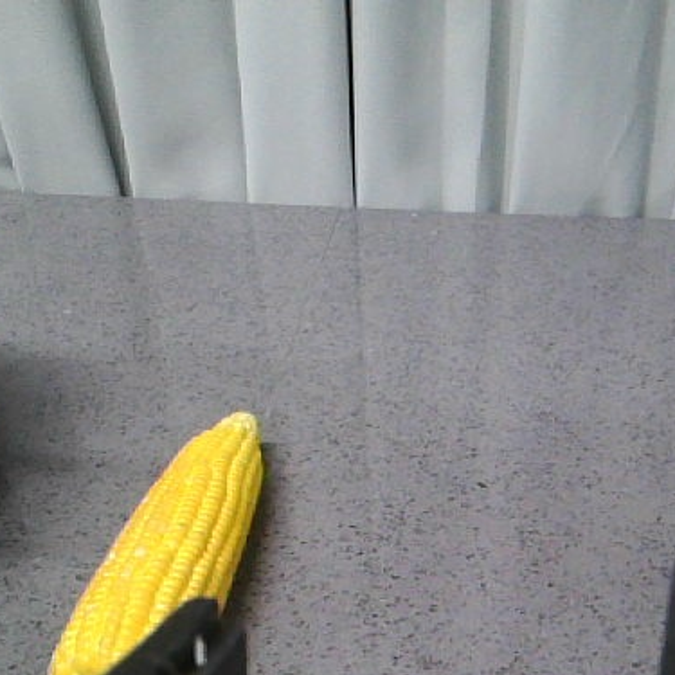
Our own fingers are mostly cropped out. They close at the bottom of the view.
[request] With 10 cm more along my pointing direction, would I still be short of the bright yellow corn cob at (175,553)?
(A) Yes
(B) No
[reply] A
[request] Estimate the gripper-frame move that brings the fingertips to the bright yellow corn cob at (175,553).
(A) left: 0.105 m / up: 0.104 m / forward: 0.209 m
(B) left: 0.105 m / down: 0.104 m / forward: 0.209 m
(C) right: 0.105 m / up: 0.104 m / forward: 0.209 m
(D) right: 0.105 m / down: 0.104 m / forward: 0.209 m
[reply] B
